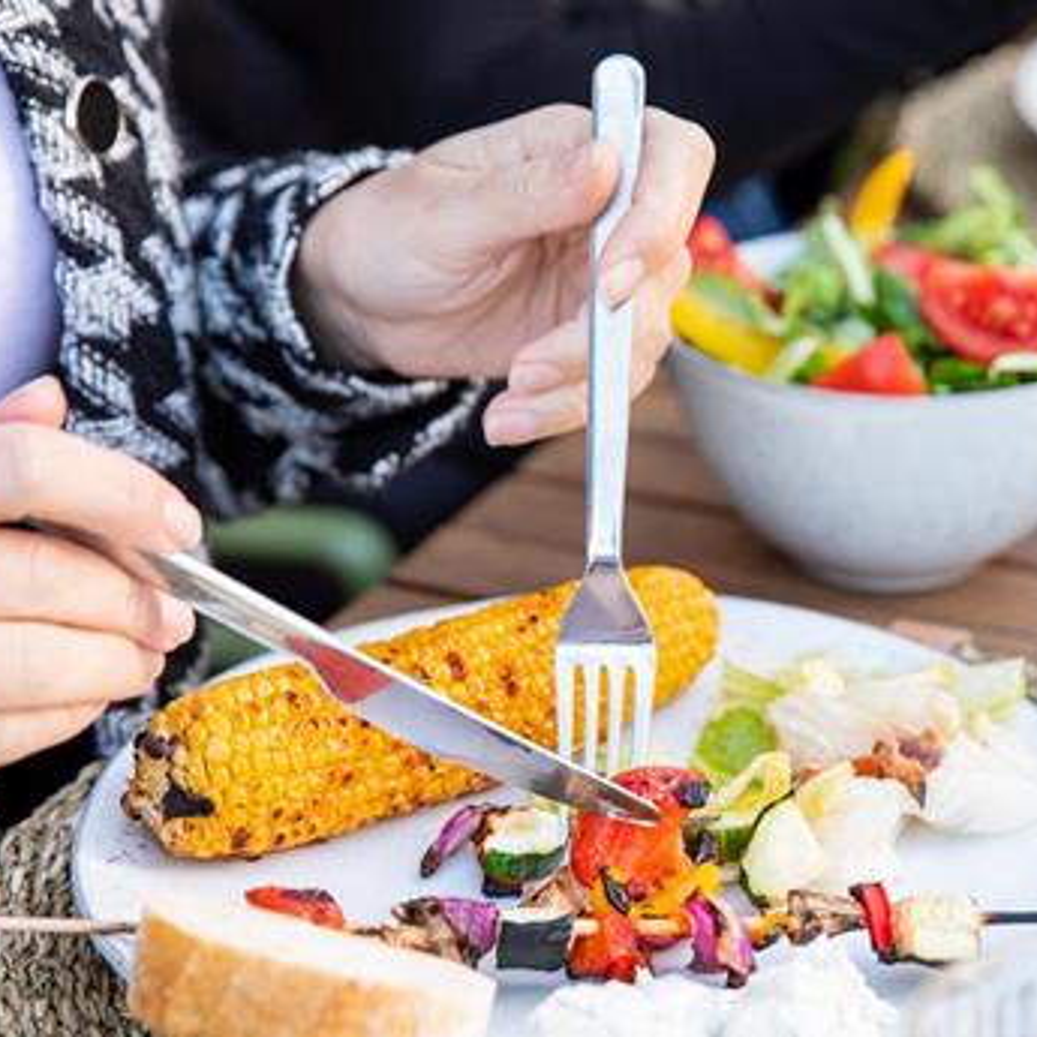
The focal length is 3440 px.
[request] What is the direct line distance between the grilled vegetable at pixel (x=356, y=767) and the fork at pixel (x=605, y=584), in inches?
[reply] 3.4 in
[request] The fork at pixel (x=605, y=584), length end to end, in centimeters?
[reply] 19.6 cm
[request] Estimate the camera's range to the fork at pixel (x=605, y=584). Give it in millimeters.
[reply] 945 mm
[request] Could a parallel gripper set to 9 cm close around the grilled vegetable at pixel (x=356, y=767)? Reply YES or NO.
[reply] YES
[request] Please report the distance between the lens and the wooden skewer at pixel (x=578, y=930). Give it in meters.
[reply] 0.850 m
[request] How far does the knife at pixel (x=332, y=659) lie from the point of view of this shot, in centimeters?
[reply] 83.0 cm
